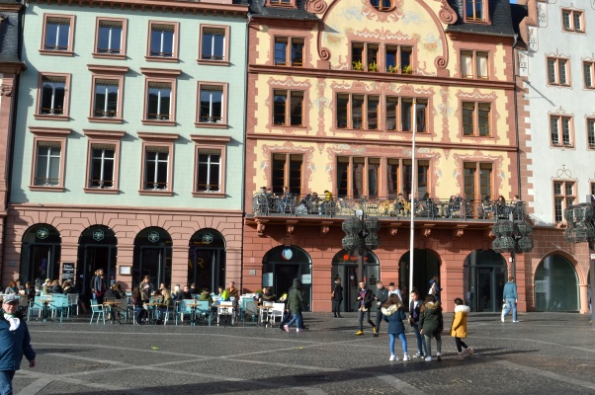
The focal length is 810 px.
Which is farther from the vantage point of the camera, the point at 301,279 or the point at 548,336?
the point at 301,279

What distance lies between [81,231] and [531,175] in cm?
2184

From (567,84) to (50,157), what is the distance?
84.9 feet

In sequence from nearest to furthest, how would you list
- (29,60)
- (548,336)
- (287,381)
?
1. (287,381)
2. (548,336)
3. (29,60)

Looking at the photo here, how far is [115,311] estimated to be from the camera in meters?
28.9

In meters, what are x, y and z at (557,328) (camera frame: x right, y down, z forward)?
(9.08, 4.55, 28.48)

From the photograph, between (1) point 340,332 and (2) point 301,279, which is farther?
(2) point 301,279

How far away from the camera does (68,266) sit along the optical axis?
3532 cm

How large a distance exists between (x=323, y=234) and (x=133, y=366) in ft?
70.2

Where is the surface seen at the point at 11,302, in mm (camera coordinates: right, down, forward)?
(-3662, 1344, 10353)

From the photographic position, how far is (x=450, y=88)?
3998 cm

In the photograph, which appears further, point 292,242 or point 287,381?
point 292,242

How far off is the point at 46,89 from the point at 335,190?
1409 centimetres

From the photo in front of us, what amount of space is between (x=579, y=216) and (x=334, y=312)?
10.6 m

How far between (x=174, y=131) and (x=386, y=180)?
10324 millimetres

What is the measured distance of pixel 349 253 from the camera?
119ft

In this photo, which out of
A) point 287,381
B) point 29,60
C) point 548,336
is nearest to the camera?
point 287,381

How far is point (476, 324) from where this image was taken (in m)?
30.1

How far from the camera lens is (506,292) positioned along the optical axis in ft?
104

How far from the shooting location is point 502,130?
4024cm

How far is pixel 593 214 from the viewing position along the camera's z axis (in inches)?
1140

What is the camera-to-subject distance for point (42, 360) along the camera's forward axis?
16932mm

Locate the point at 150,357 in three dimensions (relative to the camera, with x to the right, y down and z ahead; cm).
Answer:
(-325, 354, 1798)
